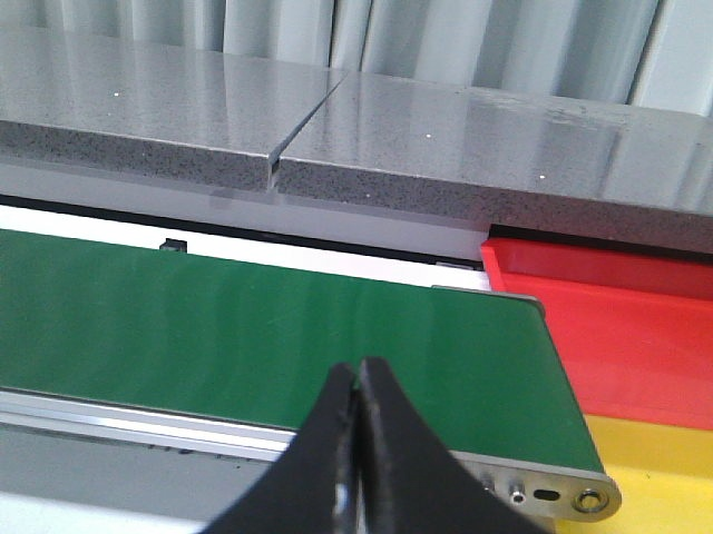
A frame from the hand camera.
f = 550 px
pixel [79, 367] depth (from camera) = 27.5 centimeters
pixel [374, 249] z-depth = 57.7 centimeters
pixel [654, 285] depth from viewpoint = 54.7 centimeters
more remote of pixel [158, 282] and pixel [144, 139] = Pixel [144, 139]
